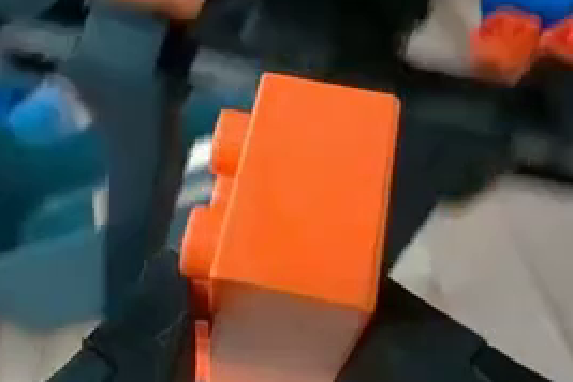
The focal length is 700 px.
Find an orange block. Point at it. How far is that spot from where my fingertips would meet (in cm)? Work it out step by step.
Where the fingertips would meet: pixel (258, 294), depth ≈ 11.0 cm
Orange block: pixel (284, 237), depth ≈ 8.3 cm
Forward = object depth − fingertip depth = 8.3 − 11.0 = -2.7 cm
Right of the fingertips ≈ 0.1 cm
Down from the fingertips ≈ -1.1 cm
Total distance = √(forward² + right² + down²) = √((-2.7)² + 0.1² + (-1.1)²) = 2.9 cm
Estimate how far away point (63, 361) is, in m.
0.410
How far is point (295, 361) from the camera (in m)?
0.100
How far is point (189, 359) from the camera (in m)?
0.082
